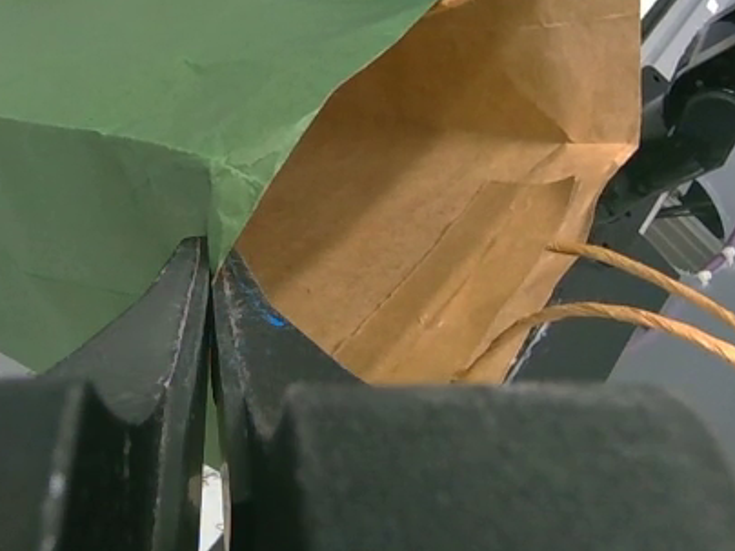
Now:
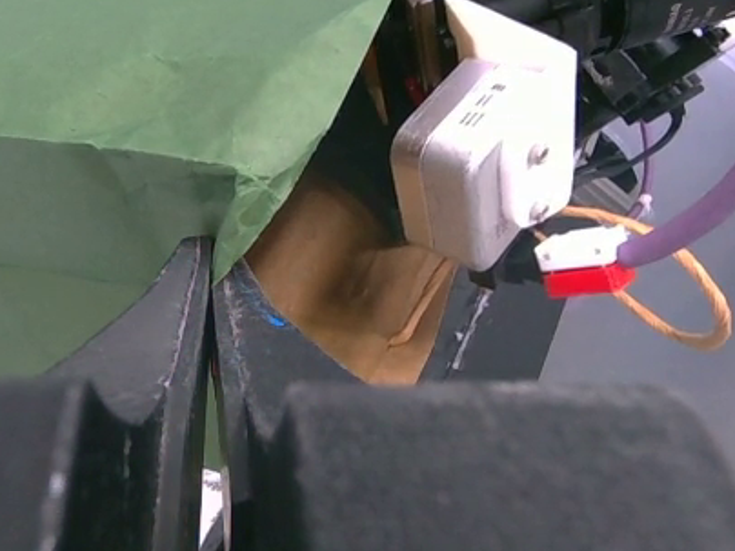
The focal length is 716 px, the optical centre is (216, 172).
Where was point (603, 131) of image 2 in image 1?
[697, 180]
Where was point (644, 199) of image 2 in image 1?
[728, 251]
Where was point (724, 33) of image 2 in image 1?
out of view
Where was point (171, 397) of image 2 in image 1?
on the gripper
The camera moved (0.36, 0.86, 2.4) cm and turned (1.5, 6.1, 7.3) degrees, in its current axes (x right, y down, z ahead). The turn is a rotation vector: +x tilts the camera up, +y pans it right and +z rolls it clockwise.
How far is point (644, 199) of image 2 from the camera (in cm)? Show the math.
In image 1: (728, 251)
Lens distortion: too large to triangulate
Estimated depth ≈ 56.0 cm
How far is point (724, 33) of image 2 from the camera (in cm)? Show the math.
In image 1: out of view, so can't triangulate
Estimated depth ≈ 41.9 cm
